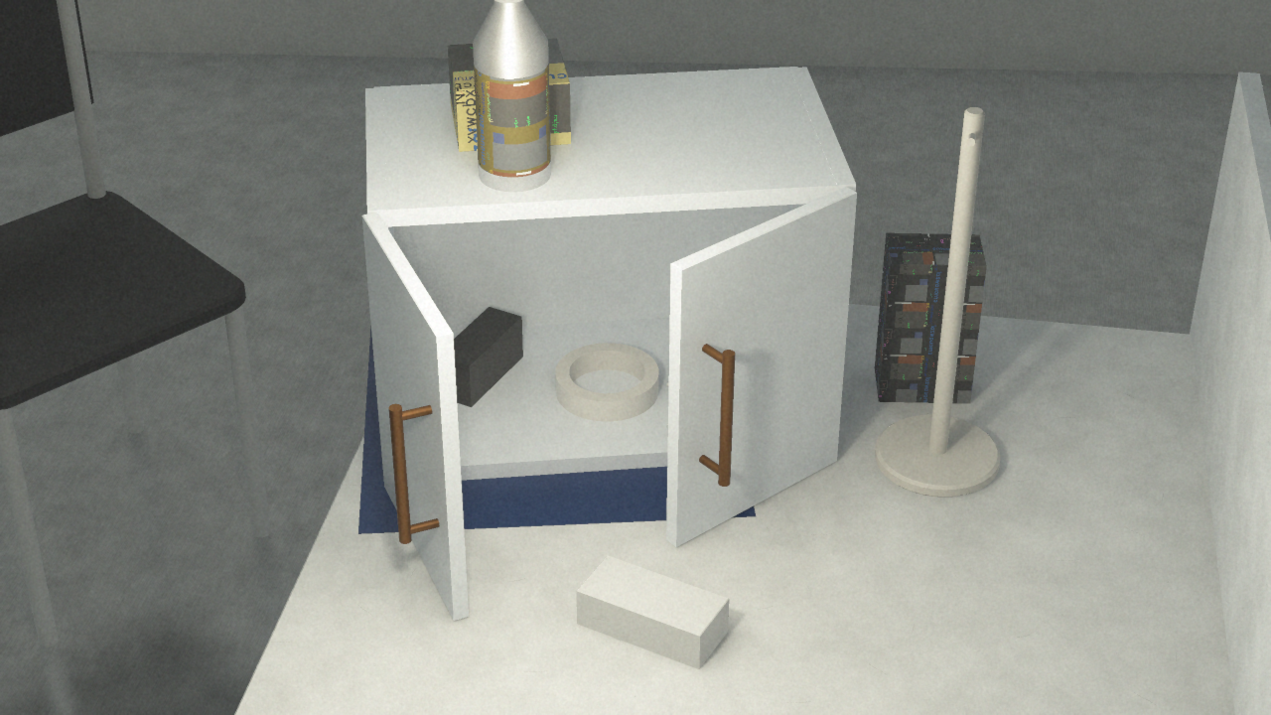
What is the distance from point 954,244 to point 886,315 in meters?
0.182

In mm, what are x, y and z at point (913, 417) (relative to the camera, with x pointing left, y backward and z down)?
(-275, -2009, 60)

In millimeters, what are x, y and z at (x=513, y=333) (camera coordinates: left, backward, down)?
(123, -2054, -25)

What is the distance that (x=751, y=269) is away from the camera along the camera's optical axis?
5.741 ft

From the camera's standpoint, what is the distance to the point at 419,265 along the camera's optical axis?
81.89 inches

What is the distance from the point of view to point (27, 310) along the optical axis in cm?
293.2

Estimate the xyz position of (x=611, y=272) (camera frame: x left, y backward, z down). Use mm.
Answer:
(25, -2112, -88)

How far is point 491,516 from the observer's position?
189.8 centimetres

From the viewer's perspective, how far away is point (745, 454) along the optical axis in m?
1.864

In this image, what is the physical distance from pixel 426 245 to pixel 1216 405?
31.35 inches

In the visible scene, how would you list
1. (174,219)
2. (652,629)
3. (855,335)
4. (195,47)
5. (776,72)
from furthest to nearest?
1. (195,47)
2. (174,219)
3. (855,335)
4. (776,72)
5. (652,629)

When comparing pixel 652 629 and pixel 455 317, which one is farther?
pixel 455 317

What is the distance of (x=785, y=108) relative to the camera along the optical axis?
76.05 inches

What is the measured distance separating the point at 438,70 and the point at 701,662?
3.076 m

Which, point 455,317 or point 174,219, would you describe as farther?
point 174,219

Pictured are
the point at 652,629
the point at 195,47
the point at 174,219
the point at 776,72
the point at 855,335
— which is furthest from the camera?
the point at 195,47

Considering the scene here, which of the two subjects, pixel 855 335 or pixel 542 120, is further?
pixel 855 335

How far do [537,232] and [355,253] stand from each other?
6.332 feet

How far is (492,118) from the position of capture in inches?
69.31

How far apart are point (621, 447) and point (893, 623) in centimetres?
33.5

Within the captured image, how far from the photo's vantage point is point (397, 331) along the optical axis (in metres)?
1.731

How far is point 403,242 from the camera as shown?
6.768 feet

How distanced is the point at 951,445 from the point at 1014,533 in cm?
12.7
